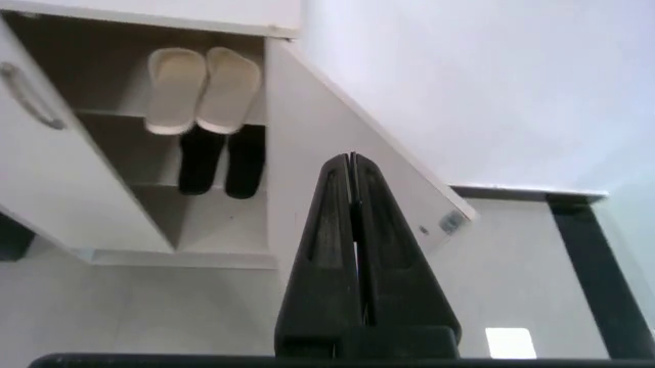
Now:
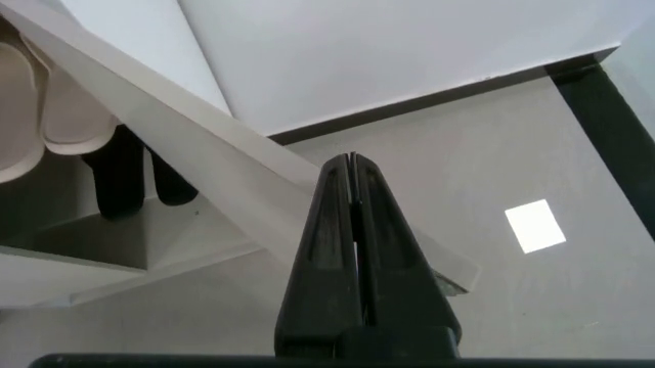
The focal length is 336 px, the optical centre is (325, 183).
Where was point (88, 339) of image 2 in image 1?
[98, 296]
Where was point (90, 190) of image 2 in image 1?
[176, 167]
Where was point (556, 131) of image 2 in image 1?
[544, 249]
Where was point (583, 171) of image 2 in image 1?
[562, 290]
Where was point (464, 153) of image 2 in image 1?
[463, 243]
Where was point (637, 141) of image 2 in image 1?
[612, 280]
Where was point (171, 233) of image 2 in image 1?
[205, 228]
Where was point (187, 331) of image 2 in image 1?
[184, 318]
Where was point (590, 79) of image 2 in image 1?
[580, 217]
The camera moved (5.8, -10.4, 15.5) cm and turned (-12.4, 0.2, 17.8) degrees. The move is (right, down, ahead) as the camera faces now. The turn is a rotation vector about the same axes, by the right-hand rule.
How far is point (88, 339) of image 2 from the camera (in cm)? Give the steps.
Same point in image 1: (98, 296)
Lens distortion: small
Corrected for the turn = (98, 296) rotated by (12.4, -0.2, -17.8) degrees = (143, 280)
Parallax in y = 280 - 339 = -59 px
Pixels from centre = 280 - 183 = 97 px
Depth = (focal length × move down - pixels from centre × move ahead) / parallax = (336 × (-10.4) - 97 × 15.5) / (-59) = (-3494.4 - 1503.5) / (-59) = -4997.9 / (-59) = 84.7 cm
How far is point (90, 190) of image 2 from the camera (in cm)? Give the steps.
Same point in image 1: (176, 167)
Lens distortion: small
Corrected for the turn = (176, 167) rotated by (12.4, -0.2, -17.8) degrees = (163, 142)
Parallax in x = 163 - 90 = 73 px
Pixels from centre = 163 - 325 = -162 px
Depth = (focal length × move right - pixels from centre × move ahead) / parallax = (336 × 5.8 - (-162) × 15.5) / 73 = (1948.8 - (-2511)) / 73 = 4459.8 / 73 = 61.1 cm
